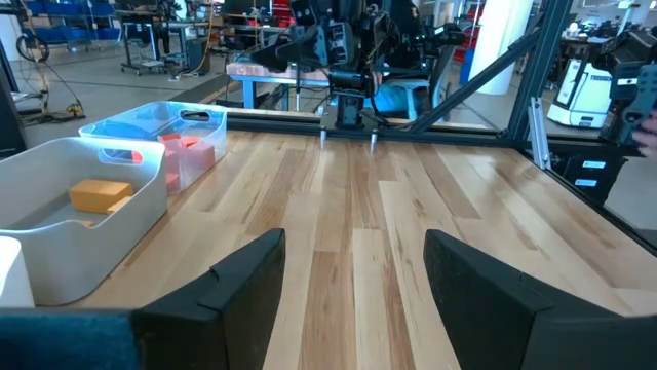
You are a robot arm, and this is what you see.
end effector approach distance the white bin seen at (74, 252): 13.6 cm
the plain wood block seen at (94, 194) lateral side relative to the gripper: left
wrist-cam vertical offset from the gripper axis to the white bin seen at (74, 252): 8.5 cm down
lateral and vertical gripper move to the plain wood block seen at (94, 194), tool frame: 29.2 cm left and 8.6 cm down
